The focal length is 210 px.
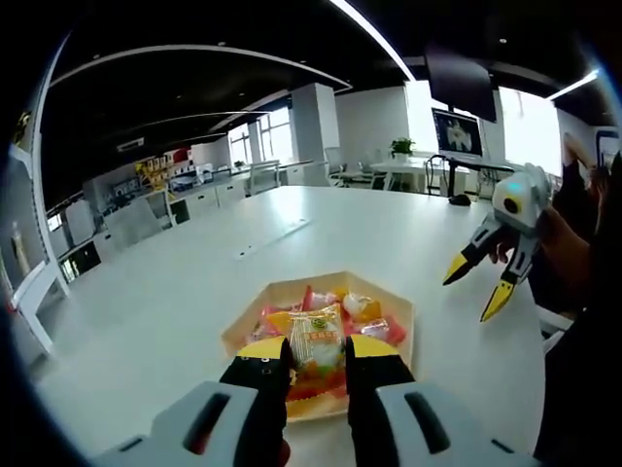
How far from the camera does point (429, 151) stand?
360.7cm

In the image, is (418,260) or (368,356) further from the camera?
(418,260)

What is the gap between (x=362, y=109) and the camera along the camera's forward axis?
400.4 centimetres

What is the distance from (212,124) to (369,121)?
470.1cm

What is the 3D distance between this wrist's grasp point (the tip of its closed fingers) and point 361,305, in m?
0.109

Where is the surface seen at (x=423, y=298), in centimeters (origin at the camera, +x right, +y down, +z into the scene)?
(15.4, 8.8, 26.0)

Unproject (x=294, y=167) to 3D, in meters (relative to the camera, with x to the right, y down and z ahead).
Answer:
(-0.341, -1.069, 3.031)

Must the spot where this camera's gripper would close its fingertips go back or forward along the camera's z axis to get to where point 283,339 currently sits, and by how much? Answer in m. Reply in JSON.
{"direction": "back", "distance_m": 0.023}

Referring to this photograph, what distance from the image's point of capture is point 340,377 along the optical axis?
0.088 m

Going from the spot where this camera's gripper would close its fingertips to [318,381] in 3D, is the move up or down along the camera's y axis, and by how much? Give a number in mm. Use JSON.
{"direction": "down", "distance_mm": 24}

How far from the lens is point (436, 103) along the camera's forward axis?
10.152 feet

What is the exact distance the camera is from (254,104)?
4.424m

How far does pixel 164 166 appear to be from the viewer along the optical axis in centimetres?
505.1

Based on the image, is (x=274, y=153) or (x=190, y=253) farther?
(x=274, y=153)

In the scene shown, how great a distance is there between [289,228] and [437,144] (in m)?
0.787

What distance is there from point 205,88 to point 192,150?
3.638 metres

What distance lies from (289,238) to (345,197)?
423 mm

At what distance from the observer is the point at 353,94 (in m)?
3.976

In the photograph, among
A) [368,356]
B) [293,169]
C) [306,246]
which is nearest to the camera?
[368,356]

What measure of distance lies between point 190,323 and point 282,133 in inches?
231.88

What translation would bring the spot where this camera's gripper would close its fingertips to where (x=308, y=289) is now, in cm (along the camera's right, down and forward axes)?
(-0.9, 2.0, 14.9)

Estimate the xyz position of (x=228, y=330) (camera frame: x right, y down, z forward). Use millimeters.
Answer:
(-100, 106, 201)

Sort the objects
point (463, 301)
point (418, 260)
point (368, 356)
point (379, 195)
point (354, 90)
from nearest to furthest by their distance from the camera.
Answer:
point (368, 356) → point (463, 301) → point (418, 260) → point (379, 195) → point (354, 90)

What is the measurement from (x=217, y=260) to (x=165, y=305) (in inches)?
6.90

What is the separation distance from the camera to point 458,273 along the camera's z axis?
216mm

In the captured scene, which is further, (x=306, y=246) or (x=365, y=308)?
(x=306, y=246)

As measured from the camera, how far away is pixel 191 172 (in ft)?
18.890
